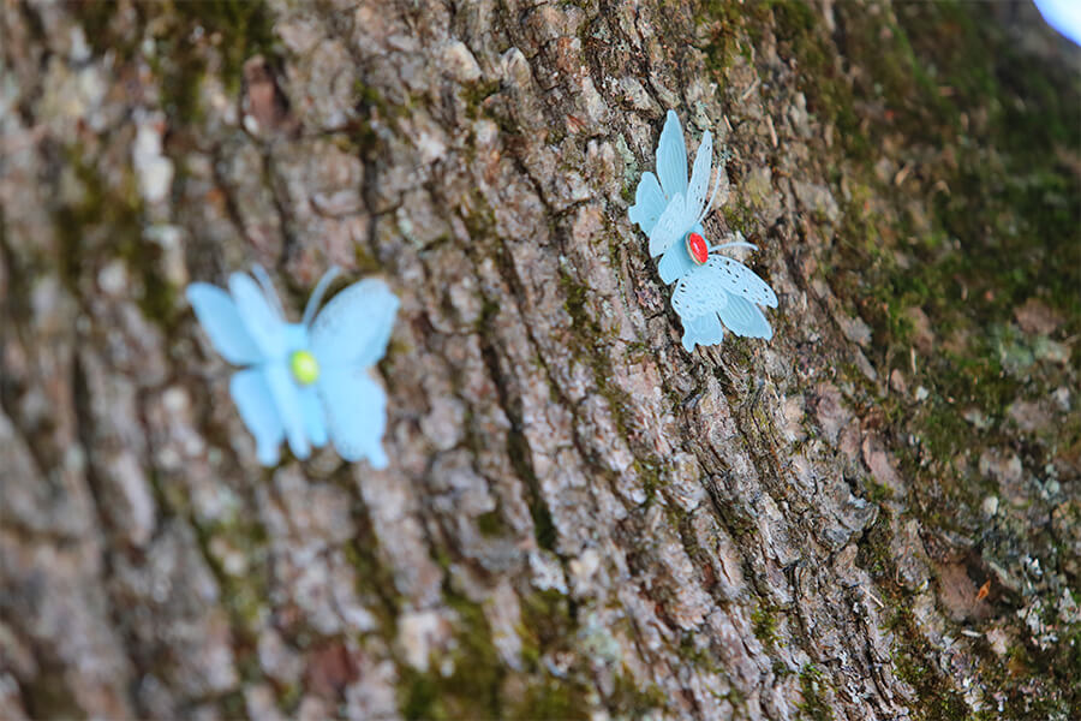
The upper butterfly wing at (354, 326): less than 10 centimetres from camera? Nope.
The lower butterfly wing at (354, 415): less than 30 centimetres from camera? Yep.
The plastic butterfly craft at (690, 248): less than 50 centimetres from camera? Yep.
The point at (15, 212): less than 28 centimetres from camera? Yep.
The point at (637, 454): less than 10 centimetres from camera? Nope.
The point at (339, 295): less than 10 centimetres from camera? Nope.
